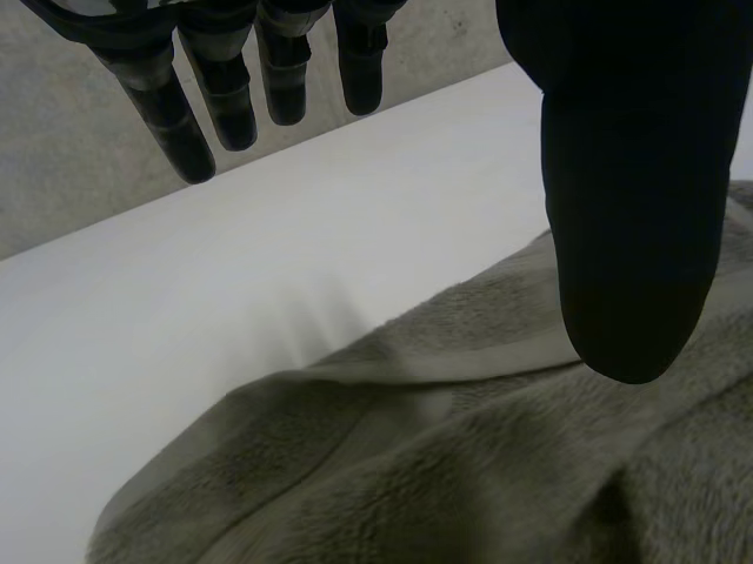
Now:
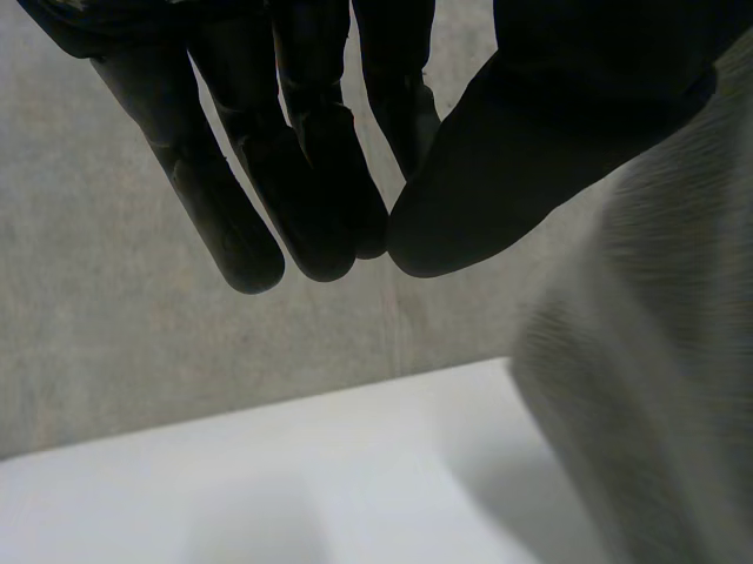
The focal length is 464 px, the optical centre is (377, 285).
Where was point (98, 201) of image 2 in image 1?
out of view
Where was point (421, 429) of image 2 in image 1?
[373, 155]
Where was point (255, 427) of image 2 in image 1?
[212, 192]
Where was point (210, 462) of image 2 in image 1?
[175, 224]
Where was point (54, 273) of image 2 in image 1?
out of view
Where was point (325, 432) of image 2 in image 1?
[281, 179]
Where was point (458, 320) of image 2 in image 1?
[395, 54]
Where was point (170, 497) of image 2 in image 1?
[144, 253]
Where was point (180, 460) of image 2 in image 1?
[145, 229]
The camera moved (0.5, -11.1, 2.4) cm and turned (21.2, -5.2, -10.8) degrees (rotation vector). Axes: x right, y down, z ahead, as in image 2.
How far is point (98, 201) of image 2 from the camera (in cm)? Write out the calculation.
Match in image 1: out of view, so can't triangulate
Depth by eye ≈ 55.5 cm
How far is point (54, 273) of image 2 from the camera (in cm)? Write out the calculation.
Match in image 1: out of view, so can't triangulate
Depth by eye ≈ 55.9 cm
